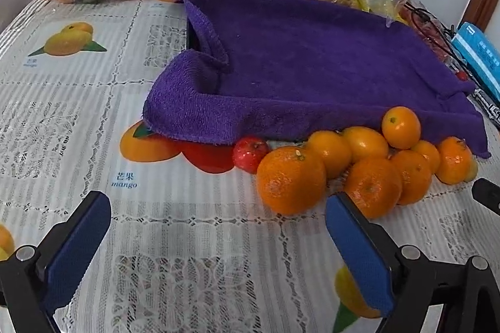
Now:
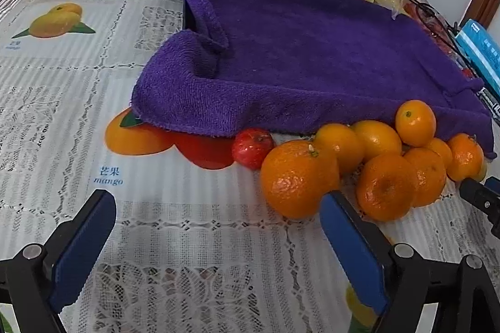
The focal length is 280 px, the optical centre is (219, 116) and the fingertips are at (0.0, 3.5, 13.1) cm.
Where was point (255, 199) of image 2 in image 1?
[253, 198]
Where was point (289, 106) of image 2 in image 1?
[282, 116]
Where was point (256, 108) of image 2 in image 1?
[252, 119]
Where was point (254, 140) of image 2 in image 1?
[250, 147]
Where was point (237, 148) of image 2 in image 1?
[236, 154]
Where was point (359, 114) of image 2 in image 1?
[347, 121]
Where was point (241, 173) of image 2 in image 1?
[240, 176]
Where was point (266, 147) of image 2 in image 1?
[261, 153]
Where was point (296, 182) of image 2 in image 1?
[286, 182]
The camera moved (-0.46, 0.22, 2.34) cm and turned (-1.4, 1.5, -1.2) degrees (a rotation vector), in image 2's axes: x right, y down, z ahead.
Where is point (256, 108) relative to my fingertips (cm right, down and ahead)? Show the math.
Same point in image 1: (252, 119)
Lens distortion: too large to triangulate
Estimated depth ≈ 15.7 cm
Right of the camera = (x - centre x) × depth / focal length = (256 - 219) × 15.7 / 280 = 2.1 cm
Down from the camera = (y - centre y) × depth / focal length = (108 - 116) × 15.7 / 280 = -0.4 cm
From the fingertips = (right, down, depth) - fingertips = (2.1, -0.4, 15.7) - (0.0, 3.5, 13.1) = (2.1, -3.9, 2.6) cm
Would closing now pinch that exact spot? no
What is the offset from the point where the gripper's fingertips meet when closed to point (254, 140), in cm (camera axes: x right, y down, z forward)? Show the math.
Same point in image 1: (250, 147)
Lens distortion: small
With the camera's turn undone = (250, 147) rotated by (1.4, -1.5, 1.2) degrees = (242, 141)
Disparity in x = 242 - 254 = -12 px
Pixels from centre = 242 - 219 = 23 px
Depth = (focal length × move right - pixels from centre × move ahead) / disparity = (280 × (-0.46) - 23 × 2.34) / (-12) = (-128.8 - 53.82) / (-12) = -182.62 / (-12) = 15.2 cm
Right of the camera = (x - centre x) × depth / focal length = (254 - 219) × 15.2 / 280 = 1.9 cm
Down from the camera = (y - centre y) × depth / focal length = (140 - 116) × 15.2 / 280 = 1.3 cm
From the fingertips = (right, down, depth) - fingertips = (1.9, 1.3, 15.2) - (0.0, 3.5, 13.1) = (1.9, -2.2, 2.1) cm
Would closing now pinch that exact spot? no
